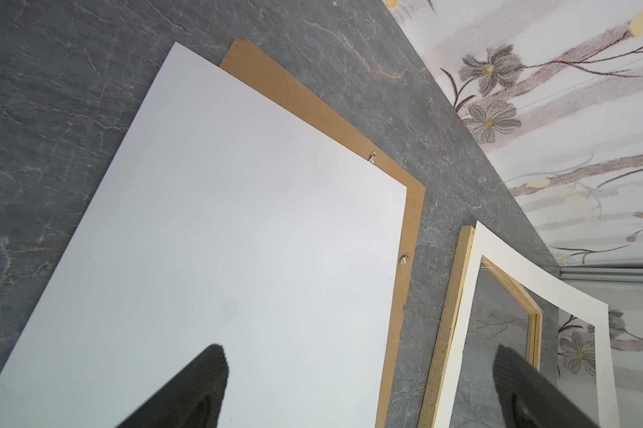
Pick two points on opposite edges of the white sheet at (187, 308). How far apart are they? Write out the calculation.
Real size ≈ 30.6 cm
Edge pixels: (68, 246), (376, 407)
Apparent size = sqrt((376 - 68)^2 + (407 - 246)^2) = 348 px
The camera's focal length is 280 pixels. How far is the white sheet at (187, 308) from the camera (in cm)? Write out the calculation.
Depth = focal length * real size / apparent size = 280 * 30.6 / 348 = 24.6 cm
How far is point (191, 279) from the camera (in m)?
0.216
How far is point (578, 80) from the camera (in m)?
0.460
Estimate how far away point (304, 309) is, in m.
0.273
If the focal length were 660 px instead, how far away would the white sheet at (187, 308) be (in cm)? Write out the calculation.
Depth = focal length * real size / apparent size = 660 * 30.6 / 348 = 58.0 cm
